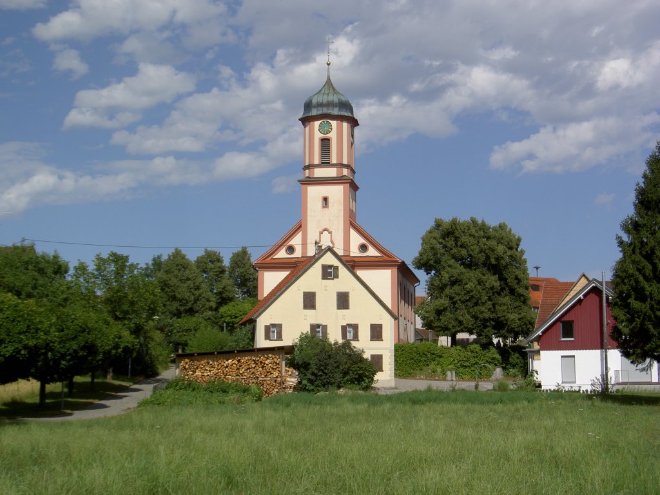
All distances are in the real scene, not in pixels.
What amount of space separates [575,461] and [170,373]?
5352 cm

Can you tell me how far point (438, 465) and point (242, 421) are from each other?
8555 millimetres

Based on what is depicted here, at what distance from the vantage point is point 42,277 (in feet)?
140

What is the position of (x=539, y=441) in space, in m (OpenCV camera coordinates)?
(4.13, 3.82, 15.04)

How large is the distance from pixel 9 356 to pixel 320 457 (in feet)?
57.3

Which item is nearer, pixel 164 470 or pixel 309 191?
pixel 164 470

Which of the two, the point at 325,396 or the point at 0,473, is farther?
the point at 325,396

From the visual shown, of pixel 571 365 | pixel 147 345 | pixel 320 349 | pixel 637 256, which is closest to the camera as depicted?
pixel 637 256

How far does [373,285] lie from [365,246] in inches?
122

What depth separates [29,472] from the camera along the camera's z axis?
37.4ft

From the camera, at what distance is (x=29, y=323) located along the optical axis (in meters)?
26.8

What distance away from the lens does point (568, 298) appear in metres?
48.4

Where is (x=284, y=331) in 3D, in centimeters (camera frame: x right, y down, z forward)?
(-275, 509, 4625)

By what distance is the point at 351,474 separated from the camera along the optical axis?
11062 mm

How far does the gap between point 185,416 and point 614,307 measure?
15516mm

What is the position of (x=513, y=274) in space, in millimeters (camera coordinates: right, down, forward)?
(13769, 2008, 57375)

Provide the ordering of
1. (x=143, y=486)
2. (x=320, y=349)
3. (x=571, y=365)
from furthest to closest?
(x=571, y=365) → (x=320, y=349) → (x=143, y=486)

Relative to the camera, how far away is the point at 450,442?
14945 mm

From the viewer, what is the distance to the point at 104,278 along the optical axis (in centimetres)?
4447

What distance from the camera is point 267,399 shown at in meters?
29.7

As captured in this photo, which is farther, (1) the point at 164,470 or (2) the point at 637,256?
(2) the point at 637,256

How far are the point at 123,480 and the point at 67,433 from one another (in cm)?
747

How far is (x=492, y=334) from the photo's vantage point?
57031 mm
